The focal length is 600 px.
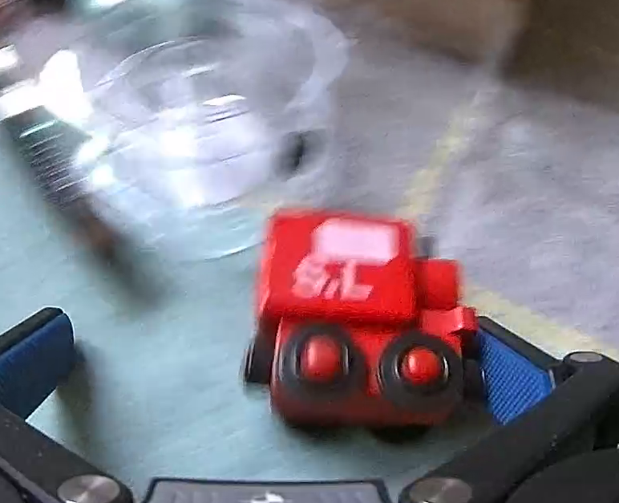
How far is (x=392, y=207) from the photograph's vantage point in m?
0.184

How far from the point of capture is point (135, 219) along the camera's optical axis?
0.174 meters

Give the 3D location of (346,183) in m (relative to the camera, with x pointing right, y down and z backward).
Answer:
(0.012, -0.021, -0.188)

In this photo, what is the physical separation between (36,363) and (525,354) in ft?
0.319

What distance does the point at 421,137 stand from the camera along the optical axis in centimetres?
20.2

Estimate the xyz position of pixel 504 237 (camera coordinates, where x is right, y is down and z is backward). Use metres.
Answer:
(0.061, -0.003, -0.180)

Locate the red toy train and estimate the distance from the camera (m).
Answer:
[356,321], 0.129 m

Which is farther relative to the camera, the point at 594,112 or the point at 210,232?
the point at 594,112

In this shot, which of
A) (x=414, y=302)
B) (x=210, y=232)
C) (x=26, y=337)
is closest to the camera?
(x=26, y=337)

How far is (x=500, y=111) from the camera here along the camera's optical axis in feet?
0.695

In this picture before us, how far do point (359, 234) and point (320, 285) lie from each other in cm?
1.8

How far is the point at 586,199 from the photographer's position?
7.55 inches

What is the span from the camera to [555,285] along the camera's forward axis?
0.172 m

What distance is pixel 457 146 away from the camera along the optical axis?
0.657ft

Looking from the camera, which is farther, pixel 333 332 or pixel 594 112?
pixel 594 112

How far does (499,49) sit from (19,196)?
180 millimetres

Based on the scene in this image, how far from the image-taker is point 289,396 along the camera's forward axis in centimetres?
11.5

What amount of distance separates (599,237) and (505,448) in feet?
0.449
